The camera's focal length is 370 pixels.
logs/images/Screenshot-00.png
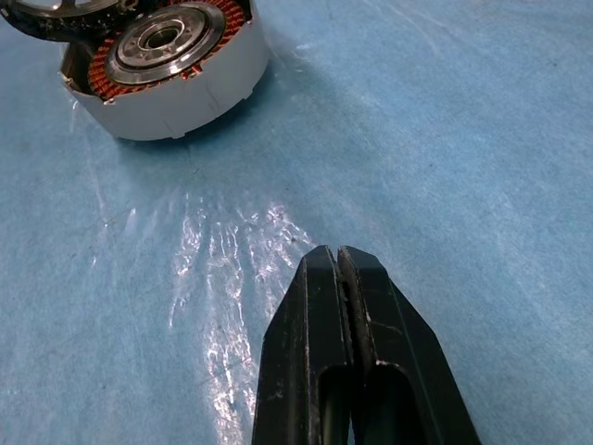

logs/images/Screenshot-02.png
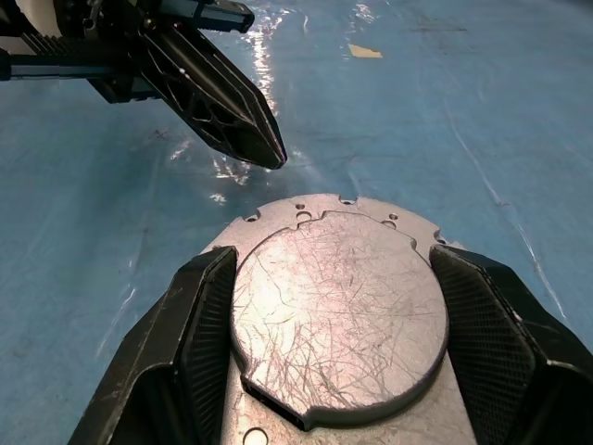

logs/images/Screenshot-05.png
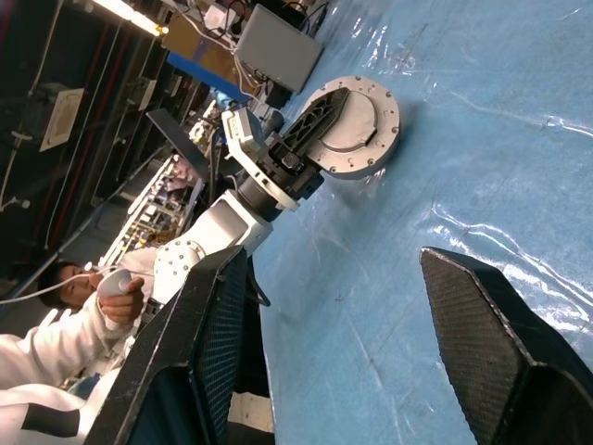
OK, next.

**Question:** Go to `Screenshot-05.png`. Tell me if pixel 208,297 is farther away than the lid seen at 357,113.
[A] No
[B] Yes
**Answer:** A

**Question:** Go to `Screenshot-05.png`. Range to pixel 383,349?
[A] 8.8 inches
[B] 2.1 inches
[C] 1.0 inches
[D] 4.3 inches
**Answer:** A

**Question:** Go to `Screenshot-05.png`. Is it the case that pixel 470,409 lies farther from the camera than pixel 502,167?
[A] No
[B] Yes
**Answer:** A

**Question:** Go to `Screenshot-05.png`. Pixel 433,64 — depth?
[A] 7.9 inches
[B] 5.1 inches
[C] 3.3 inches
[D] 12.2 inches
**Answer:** D

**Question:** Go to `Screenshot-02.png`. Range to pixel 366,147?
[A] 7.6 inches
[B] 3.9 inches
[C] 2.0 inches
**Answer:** A

